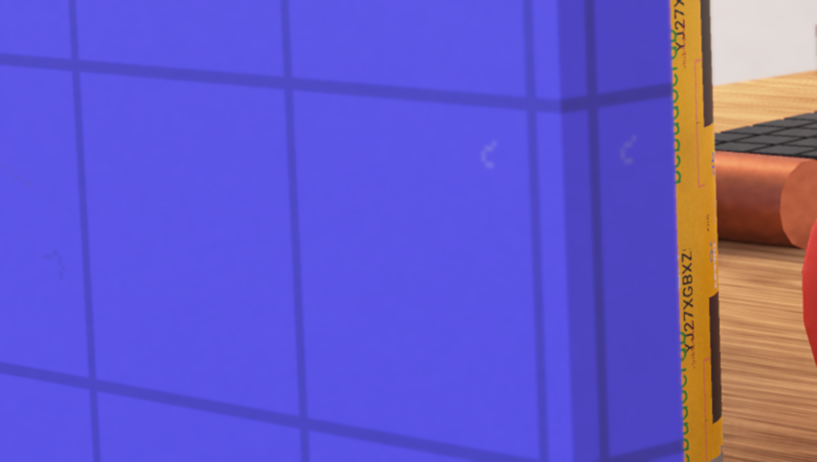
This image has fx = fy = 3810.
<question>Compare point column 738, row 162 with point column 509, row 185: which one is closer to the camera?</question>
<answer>point column 509, row 185</answer>
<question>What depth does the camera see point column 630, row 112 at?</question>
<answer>47.6 centimeters</answer>
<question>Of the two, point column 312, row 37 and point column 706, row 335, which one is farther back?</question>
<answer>point column 706, row 335</answer>
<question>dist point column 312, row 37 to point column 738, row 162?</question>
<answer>65.0 centimeters</answer>
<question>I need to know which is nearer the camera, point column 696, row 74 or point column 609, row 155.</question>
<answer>point column 609, row 155</answer>
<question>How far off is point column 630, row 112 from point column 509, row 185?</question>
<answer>1.8 centimeters</answer>
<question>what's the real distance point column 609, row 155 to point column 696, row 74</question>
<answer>29.2 centimeters</answer>
